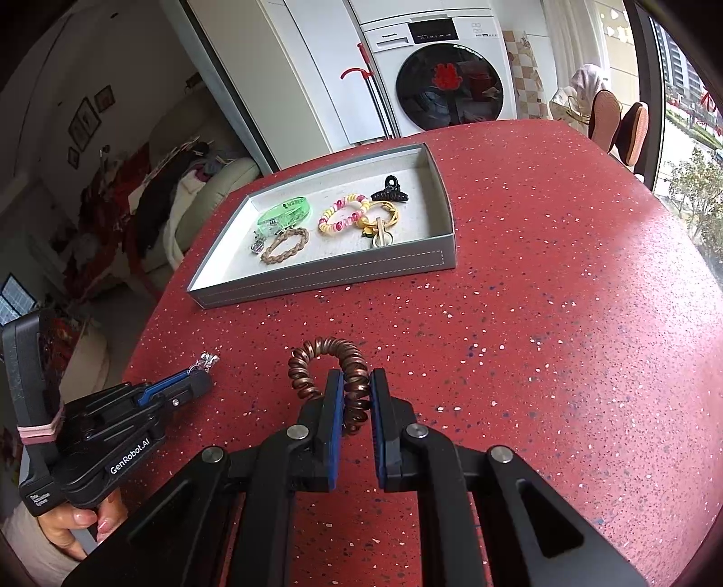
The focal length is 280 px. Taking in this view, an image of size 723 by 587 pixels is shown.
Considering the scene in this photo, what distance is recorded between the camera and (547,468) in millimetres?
109

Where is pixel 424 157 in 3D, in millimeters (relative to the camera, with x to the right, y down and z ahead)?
(96, -204, 328)

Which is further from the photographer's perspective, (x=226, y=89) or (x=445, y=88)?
(x=445, y=88)

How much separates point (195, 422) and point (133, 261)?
1274 millimetres

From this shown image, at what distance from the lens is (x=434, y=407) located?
0.522 feet

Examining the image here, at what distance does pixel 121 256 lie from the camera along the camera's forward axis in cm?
107.9

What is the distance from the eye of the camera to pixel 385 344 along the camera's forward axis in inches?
7.84

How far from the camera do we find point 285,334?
0.239 metres

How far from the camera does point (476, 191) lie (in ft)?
0.900

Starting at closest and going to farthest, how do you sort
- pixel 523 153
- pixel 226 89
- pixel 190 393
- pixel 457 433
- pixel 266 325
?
1. pixel 457 433
2. pixel 190 393
3. pixel 266 325
4. pixel 523 153
5. pixel 226 89

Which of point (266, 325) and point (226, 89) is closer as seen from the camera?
point (266, 325)

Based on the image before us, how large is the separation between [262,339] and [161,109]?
2.431 m

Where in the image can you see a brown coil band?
(335, 361)

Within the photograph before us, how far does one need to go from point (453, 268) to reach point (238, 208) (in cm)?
33.2

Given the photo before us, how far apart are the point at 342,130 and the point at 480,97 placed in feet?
2.319

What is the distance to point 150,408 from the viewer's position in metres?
0.132

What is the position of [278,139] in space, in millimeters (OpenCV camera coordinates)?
(-316, -708, 982)

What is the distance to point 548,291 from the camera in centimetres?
17.4
